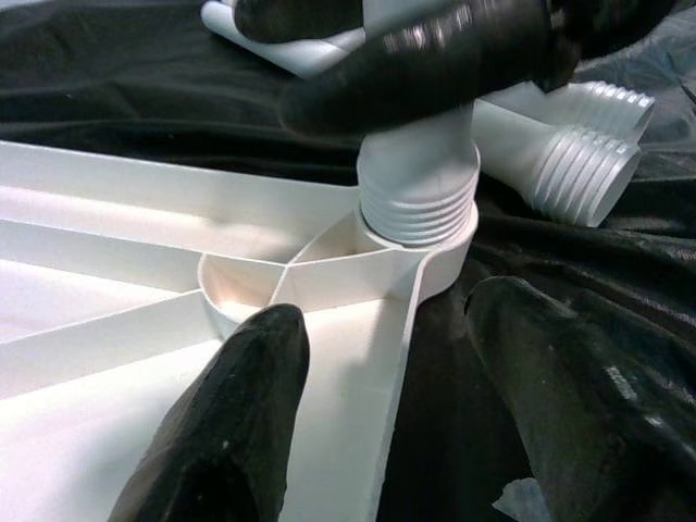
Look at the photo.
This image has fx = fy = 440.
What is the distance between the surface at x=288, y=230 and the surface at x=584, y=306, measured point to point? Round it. It's about 14 cm.
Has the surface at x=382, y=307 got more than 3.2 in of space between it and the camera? Yes
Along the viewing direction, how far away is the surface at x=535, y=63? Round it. That's 10 cm.
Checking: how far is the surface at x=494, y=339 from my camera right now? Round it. The camera is 9 cm from the surface at x=494, y=339.
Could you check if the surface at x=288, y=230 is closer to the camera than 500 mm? Yes
